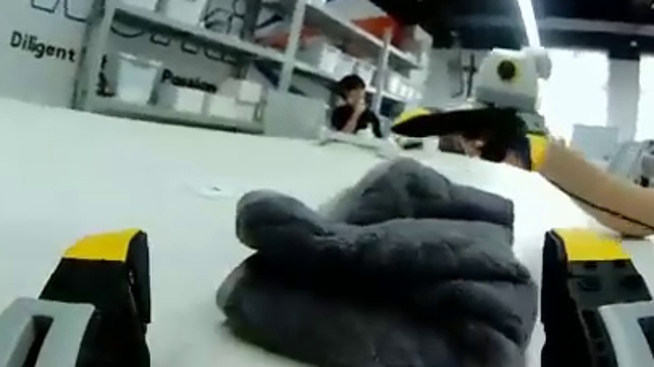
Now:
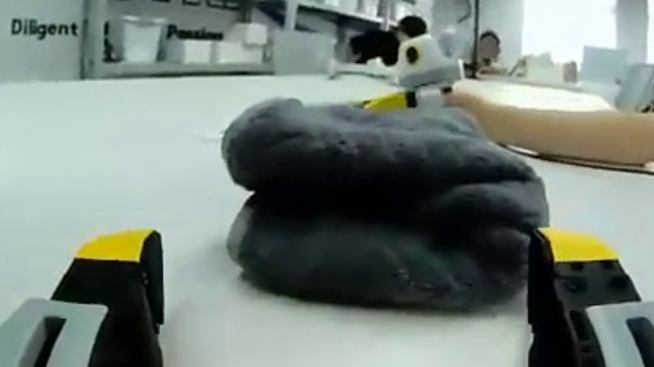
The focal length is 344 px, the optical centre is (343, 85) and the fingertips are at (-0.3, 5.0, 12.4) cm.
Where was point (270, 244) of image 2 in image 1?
[259, 304]
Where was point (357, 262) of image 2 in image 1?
[344, 337]
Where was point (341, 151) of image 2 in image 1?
[340, 245]
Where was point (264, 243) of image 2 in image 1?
[253, 302]
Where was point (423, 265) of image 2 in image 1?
[403, 348]
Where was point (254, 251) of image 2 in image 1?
[242, 307]
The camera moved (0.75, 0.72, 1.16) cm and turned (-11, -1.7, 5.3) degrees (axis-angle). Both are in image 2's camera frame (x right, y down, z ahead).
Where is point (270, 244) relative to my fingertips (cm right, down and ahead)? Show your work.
In image 1: (259, 304)
Lens distortion: too large to triangulate
Depth ≈ 14.1 cm
Right of the camera ≈ -3.3 cm
Down from the camera ≈ 7.2 cm
Offset = (right, down, depth) − fingertips = (-3.3, 7.2, 14.1) − (-0.3, 5.0, 12.4) = (-3.0, 2.2, 1.7) cm
Is that point where the fingertips would close? no
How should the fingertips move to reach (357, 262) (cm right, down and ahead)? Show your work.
In image 1: (344, 337)
Lens distortion: too large to triangulate
Depth ≈ 13.3 cm
Right of the camera ≈ 0.6 cm
Down from the camera ≈ 7.6 cm
Offset = (right, down, depth) − fingertips = (0.6, 7.6, 13.3) − (-0.3, 5.0, 12.4) = (0.9, 2.6, 0.9) cm
Is that point where the fingertips would close? no
